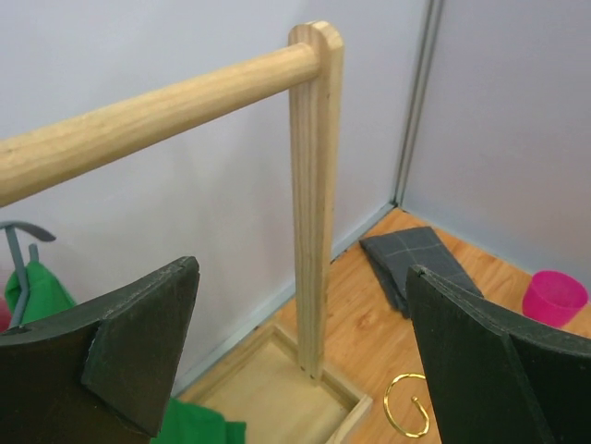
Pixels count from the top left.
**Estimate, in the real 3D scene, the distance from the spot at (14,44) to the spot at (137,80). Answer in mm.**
106 millimetres.

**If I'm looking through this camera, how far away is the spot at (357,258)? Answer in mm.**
880 millimetres.

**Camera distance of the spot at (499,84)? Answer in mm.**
733 millimetres.

